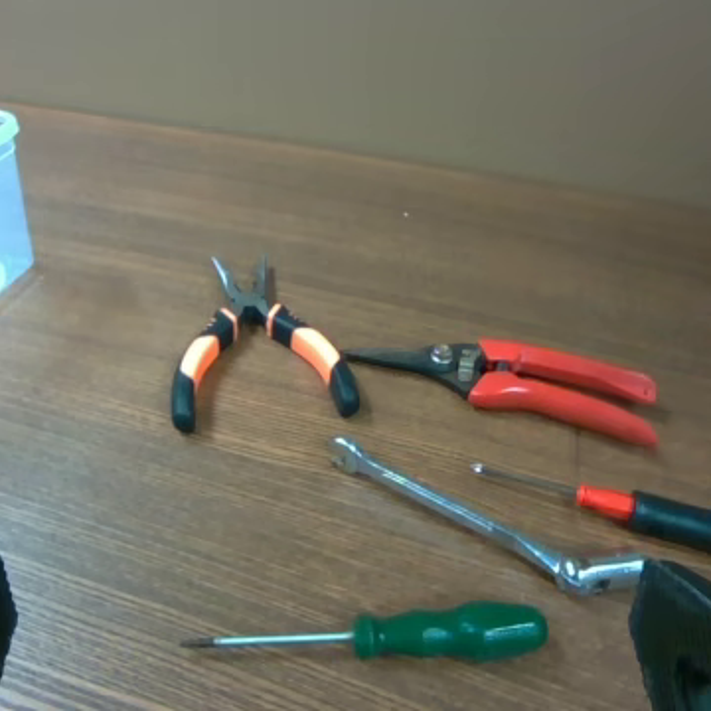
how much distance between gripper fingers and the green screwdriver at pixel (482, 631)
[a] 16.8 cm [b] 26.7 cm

a

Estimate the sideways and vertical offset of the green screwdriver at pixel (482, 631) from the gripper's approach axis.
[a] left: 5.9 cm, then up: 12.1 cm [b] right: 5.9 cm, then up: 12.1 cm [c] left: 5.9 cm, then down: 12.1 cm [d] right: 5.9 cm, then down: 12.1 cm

d

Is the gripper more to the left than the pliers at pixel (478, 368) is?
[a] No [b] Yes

b

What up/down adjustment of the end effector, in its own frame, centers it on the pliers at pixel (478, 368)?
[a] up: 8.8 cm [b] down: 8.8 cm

b

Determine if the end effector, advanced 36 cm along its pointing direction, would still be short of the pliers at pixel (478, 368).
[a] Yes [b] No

b

